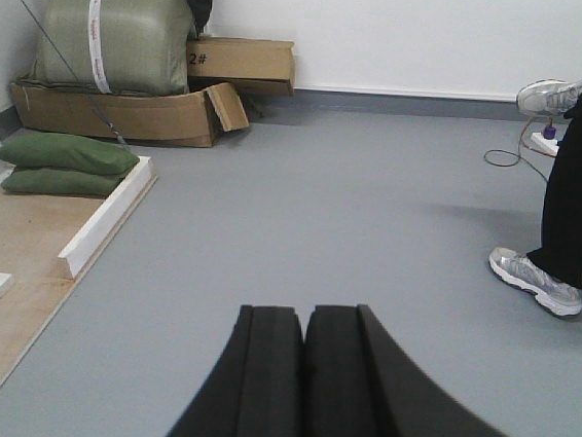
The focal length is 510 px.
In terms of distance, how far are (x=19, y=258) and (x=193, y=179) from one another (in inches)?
28.02

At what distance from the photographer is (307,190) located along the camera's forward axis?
201.8 centimetres

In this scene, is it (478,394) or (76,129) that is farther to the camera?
(76,129)

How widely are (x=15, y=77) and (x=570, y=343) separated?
2.515 meters

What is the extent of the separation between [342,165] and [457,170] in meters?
0.491

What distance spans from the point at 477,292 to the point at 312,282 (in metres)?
0.493

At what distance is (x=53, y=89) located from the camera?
7.335 ft

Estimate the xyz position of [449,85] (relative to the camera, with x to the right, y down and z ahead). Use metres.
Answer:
(0.814, -0.682, 2.594)

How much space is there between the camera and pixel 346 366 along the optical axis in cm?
10.9

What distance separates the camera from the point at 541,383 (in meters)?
1.242

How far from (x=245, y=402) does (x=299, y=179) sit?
2.012m

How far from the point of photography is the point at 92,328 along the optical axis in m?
1.384

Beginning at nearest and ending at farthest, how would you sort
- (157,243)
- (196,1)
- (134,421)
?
(134,421), (157,243), (196,1)

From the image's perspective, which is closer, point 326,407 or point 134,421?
point 326,407

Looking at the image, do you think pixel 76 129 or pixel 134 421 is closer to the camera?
pixel 134 421

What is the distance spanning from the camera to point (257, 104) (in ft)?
8.960

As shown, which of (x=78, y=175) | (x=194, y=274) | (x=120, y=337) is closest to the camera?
(x=120, y=337)

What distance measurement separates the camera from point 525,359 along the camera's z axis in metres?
1.304

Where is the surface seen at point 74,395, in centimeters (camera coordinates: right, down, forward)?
(-49.7, 40.7, 120.5)

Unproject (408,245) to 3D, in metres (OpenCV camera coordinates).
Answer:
(0.396, 0.090, 1.711)

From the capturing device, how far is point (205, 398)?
0.098m

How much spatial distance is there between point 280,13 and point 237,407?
2.639 m

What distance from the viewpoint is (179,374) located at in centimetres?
125.5
